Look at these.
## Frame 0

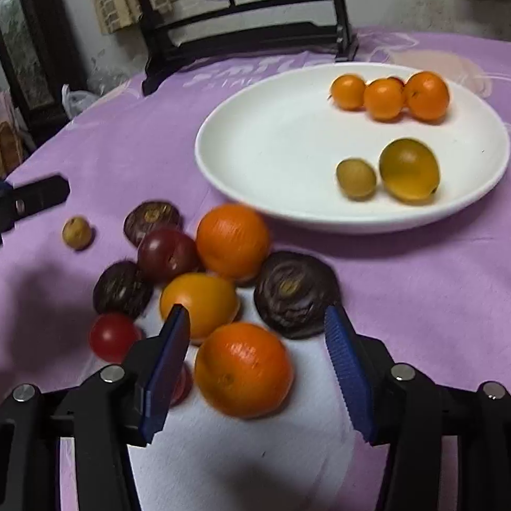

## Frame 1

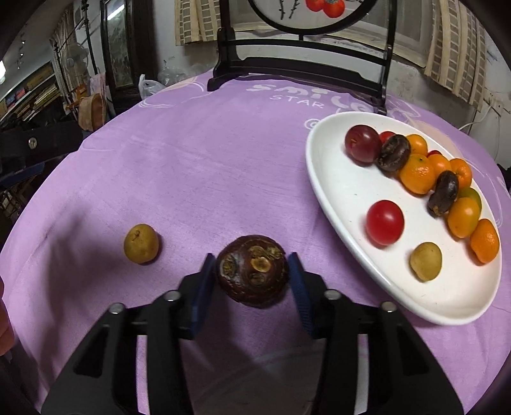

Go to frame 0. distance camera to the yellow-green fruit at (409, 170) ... 17.4 cm
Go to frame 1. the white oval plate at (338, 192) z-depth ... 14.9 cm
